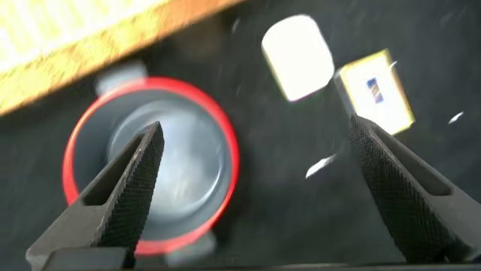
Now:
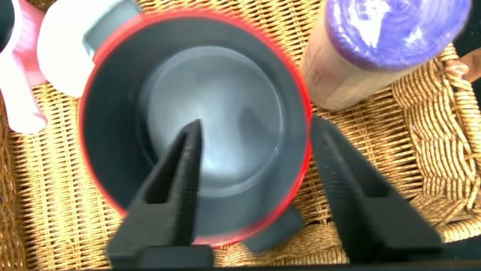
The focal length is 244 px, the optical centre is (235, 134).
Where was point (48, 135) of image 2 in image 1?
out of view
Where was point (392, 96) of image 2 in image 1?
out of view
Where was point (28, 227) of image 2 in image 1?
out of view
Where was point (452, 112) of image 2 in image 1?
out of view
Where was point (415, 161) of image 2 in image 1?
out of view
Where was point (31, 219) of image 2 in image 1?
out of view
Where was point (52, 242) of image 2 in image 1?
out of view
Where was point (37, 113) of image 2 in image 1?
out of view
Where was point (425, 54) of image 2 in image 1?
out of view
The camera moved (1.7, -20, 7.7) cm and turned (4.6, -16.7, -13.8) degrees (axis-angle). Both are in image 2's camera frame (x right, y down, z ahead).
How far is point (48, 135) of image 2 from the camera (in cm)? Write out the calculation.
Same point in image 1: out of view, so can't triangulate
Depth by eye ≈ 25.6 cm
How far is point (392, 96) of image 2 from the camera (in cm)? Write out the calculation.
Same point in image 1: out of view, so can't triangulate
Depth by eye ≈ 20.8 cm
